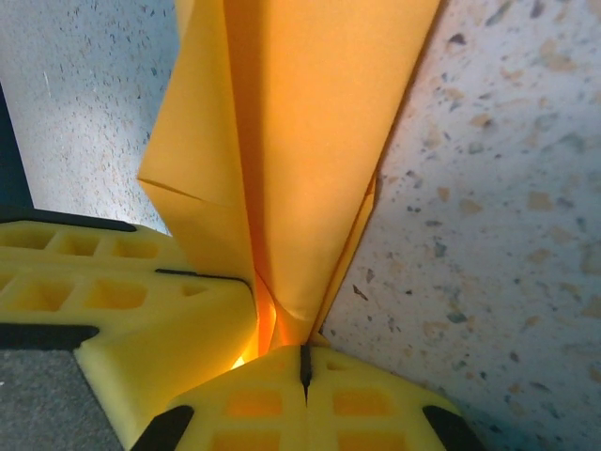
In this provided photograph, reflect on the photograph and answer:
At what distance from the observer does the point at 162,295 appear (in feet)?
0.246

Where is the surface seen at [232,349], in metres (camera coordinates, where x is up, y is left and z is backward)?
(-0.028, 0.016, -0.085)

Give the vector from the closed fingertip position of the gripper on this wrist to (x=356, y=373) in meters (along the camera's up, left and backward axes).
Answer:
(0.005, -0.010, 0.018)

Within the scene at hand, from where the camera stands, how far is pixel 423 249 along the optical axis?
0.063m

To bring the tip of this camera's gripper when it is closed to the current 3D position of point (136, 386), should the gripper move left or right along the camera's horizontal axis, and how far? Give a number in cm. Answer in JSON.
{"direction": "left", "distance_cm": 3.1}

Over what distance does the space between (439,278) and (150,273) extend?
59 millimetres

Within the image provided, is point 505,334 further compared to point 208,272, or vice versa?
point 208,272

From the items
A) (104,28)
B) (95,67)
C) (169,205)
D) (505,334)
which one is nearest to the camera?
(505,334)

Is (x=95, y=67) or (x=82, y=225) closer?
(x=82, y=225)

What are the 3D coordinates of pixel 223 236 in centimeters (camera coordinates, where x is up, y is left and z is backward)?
(-0.2, 1.7, -8.1)

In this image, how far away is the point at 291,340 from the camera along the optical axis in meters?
0.092

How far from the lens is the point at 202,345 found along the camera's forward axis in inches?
3.02

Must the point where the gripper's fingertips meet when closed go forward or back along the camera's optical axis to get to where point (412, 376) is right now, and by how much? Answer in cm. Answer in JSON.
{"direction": "back", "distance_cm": 2.2}

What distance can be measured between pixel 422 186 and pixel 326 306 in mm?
38

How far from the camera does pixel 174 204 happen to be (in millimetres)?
76

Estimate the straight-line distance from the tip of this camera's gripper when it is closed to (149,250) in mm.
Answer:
50

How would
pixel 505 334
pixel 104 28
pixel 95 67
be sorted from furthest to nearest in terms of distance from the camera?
pixel 95 67, pixel 104 28, pixel 505 334

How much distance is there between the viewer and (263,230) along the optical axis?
82 mm

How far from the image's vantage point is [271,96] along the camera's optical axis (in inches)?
2.66

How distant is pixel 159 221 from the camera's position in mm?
158

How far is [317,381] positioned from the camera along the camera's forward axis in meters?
0.071

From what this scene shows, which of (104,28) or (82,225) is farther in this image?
(104,28)

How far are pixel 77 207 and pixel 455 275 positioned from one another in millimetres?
310

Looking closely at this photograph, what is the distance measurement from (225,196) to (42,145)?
374mm

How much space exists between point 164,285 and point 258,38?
5.2 centimetres

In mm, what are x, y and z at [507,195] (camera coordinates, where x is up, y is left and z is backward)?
(5, -29, -51)
